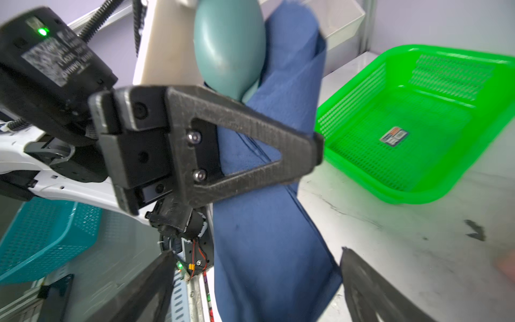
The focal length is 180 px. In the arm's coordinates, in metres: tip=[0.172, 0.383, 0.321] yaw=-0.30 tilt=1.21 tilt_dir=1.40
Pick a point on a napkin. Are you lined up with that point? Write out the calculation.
Napkin: at (265, 223)
Spot straight below the gripper: (255, 261)
Offset right in the picture ≈ 0.009 m
Offset up in the picture ≈ 0.014 m
Picture right, in the arm's axes = (cos(yaw), sin(yaw)) = (cos(-0.30), sin(-0.30)) = (0.955, -0.296)
Picture up, in the arm's axes = (-sin(yaw), cos(yaw)) = (0.296, 0.955)
Move = offset right × picture right + offset up × picture up = 0.009 × (0.955, -0.296) + 0.014 × (0.296, 0.955) = (0.013, 0.011) m
Goal = tip + move = (0.172, 0.383) + (0.013, 0.011) = (0.185, 0.394) m
Distance to move = √(0.013² + 0.011²) = 0.017 m
Lined up (within 0.02 m)? 0.017 < 0.02, so yes
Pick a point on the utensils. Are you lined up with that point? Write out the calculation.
Utensils: at (228, 47)
Spot straight below the gripper: (255, 261)
Offset right in the picture ≈ 0.013 m (as if seen from straight overhead; perspective puts the point's pixel left of the landing spot)
Offset up in the picture ≈ 0.071 m
Picture right, in the arm's axes = (cos(yaw), sin(yaw)) = (cos(-0.30), sin(-0.30)) = (0.955, -0.296)
Picture up, in the arm's axes = (-sin(yaw), cos(yaw)) = (0.296, 0.955)
Move = offset right × picture right + offset up × picture up = 0.013 × (0.955, -0.296) + 0.071 × (0.296, 0.955) = (0.033, 0.064) m
Goal = tip + move = (0.172, 0.383) + (0.033, 0.064) = (0.205, 0.447) m
Distance to move = √(0.033² + 0.064²) = 0.072 m
Lined up (within 0.02 m)? 0.072 ≥ 0.02, so no
